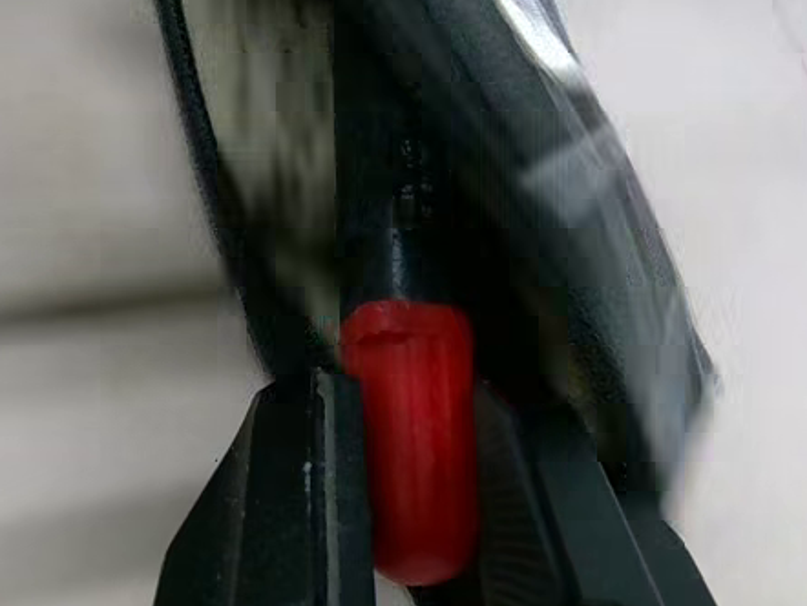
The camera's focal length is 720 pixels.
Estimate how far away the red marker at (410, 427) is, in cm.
8.4
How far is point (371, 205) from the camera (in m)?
0.095
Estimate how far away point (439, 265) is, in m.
0.091
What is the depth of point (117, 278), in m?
0.127
